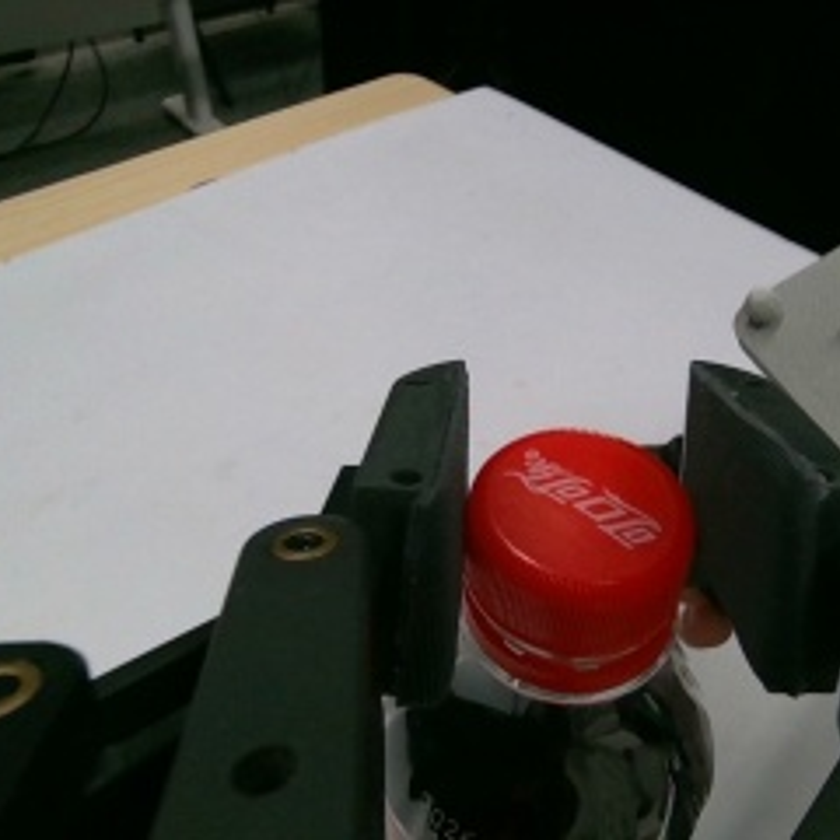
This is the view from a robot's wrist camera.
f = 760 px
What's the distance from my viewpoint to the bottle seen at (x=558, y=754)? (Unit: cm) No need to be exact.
12
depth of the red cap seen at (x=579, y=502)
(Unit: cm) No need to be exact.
9
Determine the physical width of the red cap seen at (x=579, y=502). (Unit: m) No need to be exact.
0.03
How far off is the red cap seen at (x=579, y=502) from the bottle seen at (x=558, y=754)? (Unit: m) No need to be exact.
0.05
